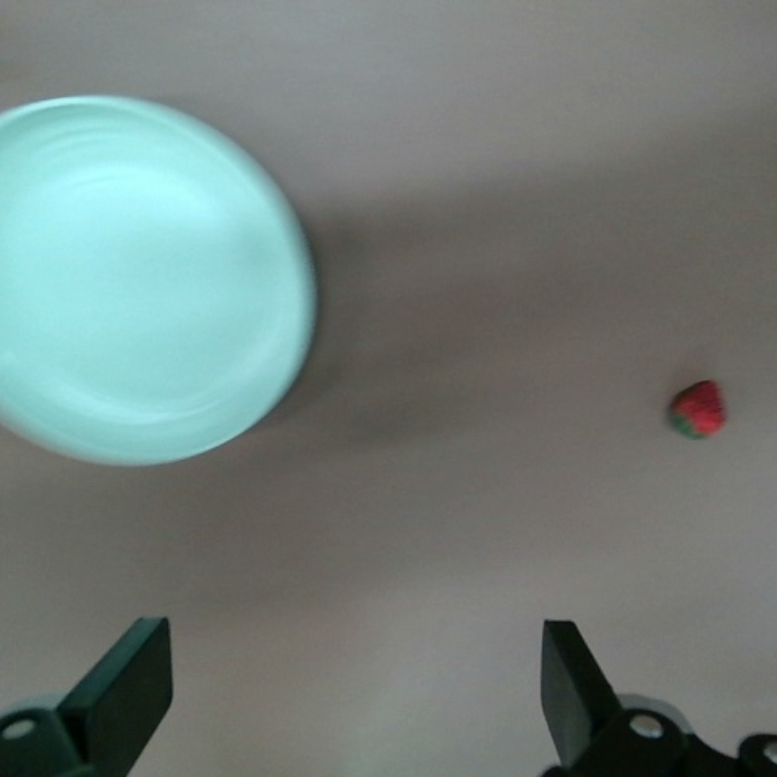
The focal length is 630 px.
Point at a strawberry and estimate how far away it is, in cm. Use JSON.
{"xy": [700, 410], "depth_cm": 40.5}
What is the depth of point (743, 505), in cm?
46.2
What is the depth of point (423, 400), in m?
0.403
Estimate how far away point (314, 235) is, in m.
0.356
